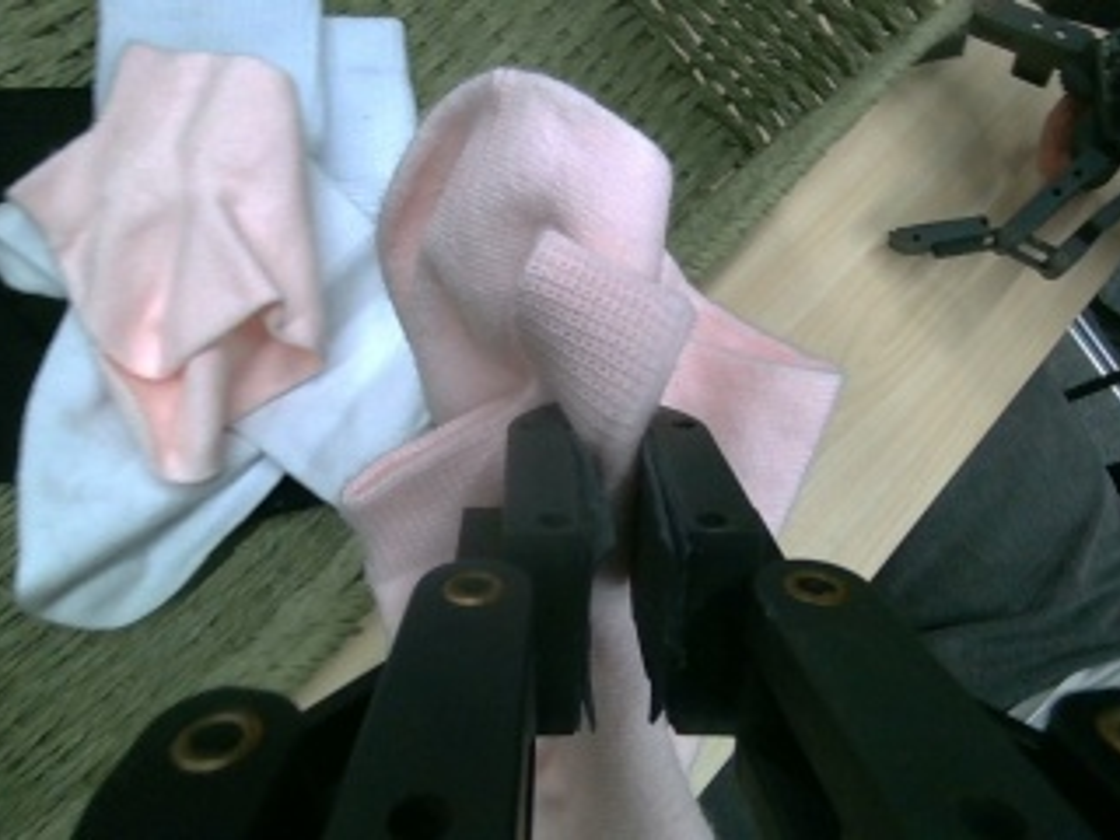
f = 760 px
[request] Tell me how wide the pink cloth at [166, 201] is.
1) 154mm
2) 72mm
[reply] 2
[request] the depth at the pink cloth at [166, 201]?
1) 211mm
2) 99mm
[reply] 1
[request] how long is the pink cloth at [166, 201]
1) 169mm
2) 102mm
[reply] 2
